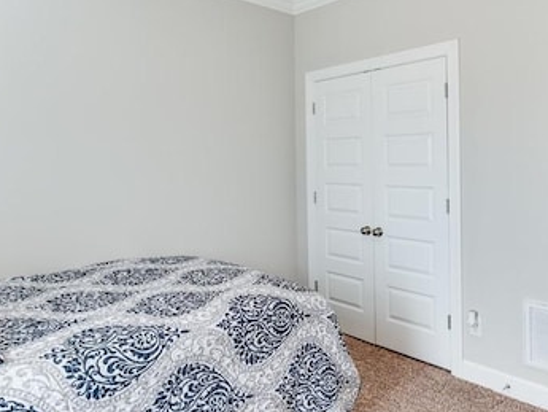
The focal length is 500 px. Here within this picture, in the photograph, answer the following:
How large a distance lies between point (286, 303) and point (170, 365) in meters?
0.62

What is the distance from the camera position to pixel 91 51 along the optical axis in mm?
3025

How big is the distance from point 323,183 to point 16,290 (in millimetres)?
2210

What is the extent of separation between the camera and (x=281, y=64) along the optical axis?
13.0ft

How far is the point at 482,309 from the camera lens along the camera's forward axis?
9.32 feet

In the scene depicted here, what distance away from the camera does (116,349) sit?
1745 millimetres

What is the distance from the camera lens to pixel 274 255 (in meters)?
3.91

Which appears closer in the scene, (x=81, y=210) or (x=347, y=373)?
(x=347, y=373)

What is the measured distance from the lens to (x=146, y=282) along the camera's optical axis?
2.56m

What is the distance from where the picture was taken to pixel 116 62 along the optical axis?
10.2ft

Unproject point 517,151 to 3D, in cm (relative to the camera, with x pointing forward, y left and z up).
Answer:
(267, -134, 30)

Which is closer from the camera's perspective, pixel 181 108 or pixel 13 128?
pixel 13 128

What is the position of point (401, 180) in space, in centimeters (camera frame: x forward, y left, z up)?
(329, -85, 17)

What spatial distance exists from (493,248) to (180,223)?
1.98 meters

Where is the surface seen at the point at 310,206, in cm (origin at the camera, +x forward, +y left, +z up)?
(397, -30, 0)

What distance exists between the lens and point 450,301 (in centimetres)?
302

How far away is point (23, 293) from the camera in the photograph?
239 centimetres

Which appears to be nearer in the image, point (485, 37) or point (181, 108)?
point (485, 37)

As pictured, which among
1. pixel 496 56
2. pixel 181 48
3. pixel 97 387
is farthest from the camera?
pixel 181 48

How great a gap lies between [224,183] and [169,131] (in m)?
0.54

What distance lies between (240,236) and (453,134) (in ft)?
5.44

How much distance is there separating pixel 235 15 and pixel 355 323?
7.87 feet

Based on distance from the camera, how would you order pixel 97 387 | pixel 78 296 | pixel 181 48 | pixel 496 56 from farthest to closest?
1. pixel 181 48
2. pixel 496 56
3. pixel 78 296
4. pixel 97 387
